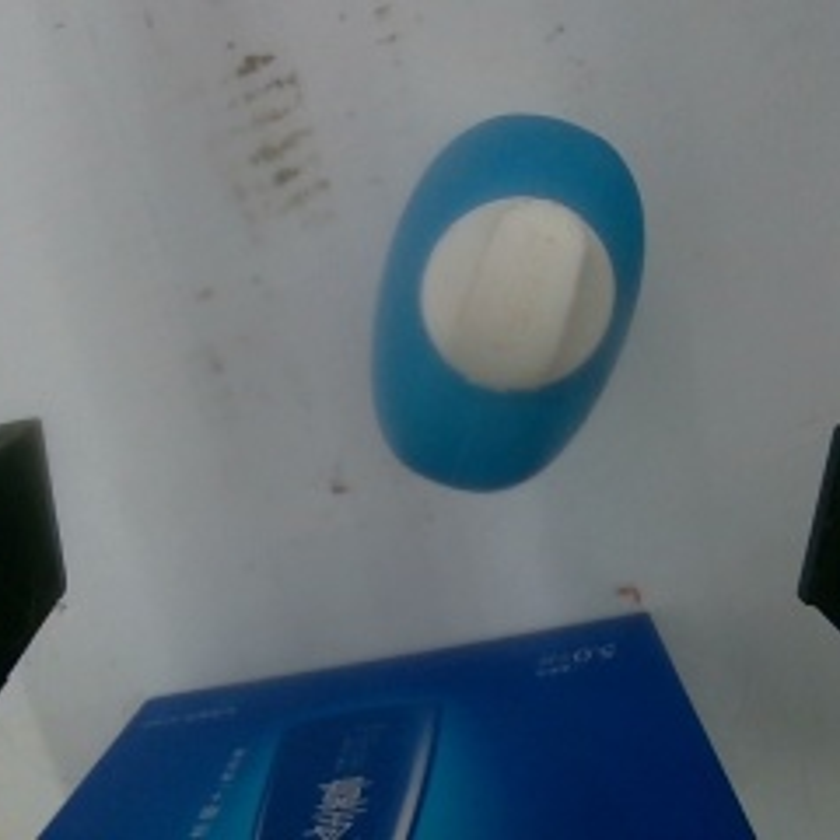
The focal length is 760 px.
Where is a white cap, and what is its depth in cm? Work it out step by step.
Position in the image: (519, 274)
Opposite edges: (449, 362), (585, 226)
Span in pixels = √((585 - 449)² + (362 - 226)²) = 192 px
Real span ≈ 3.2 cm
Distance from the camera = focal length × real span / span in pixels = 760 × 3.2 / 192 = 12.7 cm
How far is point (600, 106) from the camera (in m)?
0.290
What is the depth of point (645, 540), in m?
0.325
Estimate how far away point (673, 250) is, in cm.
29.8
